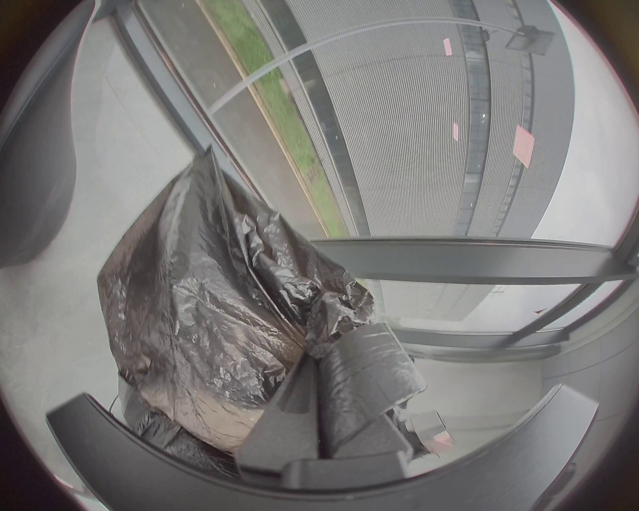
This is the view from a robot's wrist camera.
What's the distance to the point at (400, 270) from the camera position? 24.2 inches
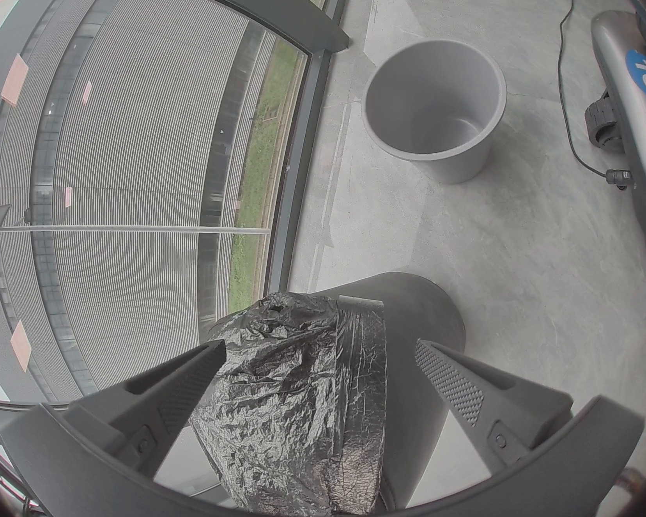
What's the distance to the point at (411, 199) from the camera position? 18.9 inches
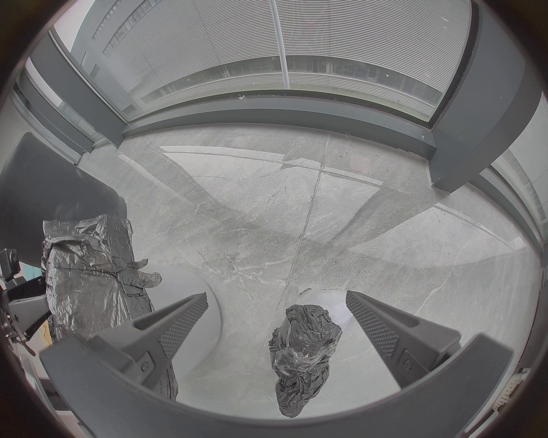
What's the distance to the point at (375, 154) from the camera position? 10.8 inches
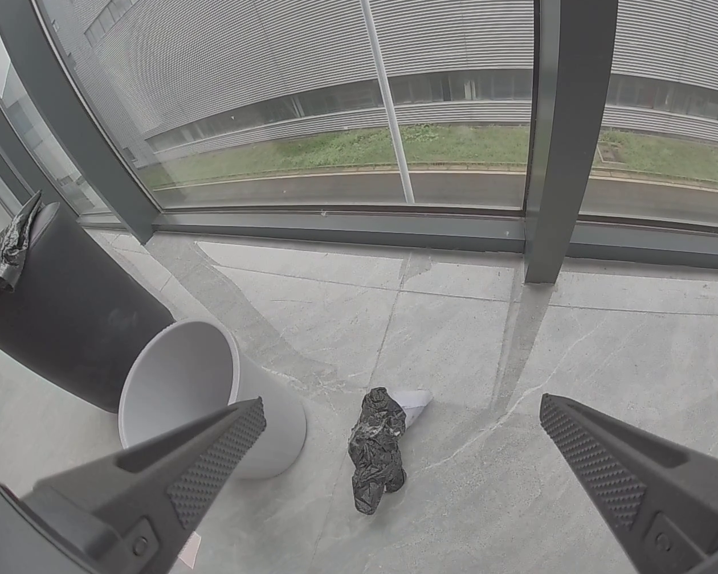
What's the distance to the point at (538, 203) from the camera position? 16.2 inches
